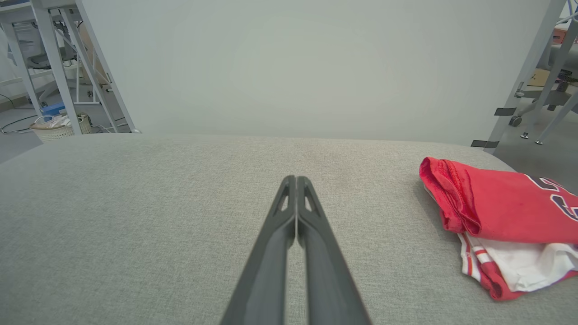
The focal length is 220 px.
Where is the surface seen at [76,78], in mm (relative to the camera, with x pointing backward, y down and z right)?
(-2278, -907, -2259)

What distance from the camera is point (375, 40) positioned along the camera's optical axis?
1.733 feet

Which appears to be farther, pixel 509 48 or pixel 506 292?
pixel 509 48

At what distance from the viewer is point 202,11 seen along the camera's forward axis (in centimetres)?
57.9

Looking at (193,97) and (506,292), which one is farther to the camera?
(193,97)

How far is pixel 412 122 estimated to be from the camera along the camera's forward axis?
615mm

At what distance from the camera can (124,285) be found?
0.717ft

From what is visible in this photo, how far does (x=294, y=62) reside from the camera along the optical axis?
60.2cm

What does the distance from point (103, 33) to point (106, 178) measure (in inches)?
24.08

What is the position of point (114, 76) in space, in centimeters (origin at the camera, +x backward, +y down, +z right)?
(-76.3, -30.3, -61.2)

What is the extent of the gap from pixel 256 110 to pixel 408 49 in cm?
44.8

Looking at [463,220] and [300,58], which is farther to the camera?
[300,58]

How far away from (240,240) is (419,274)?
0.191 m

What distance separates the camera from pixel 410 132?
0.634 metres

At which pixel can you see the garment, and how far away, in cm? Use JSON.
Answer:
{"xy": [501, 207], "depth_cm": 23.5}

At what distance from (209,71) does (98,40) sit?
1.316 feet

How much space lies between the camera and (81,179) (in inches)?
14.45

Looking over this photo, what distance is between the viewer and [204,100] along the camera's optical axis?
28.87 inches
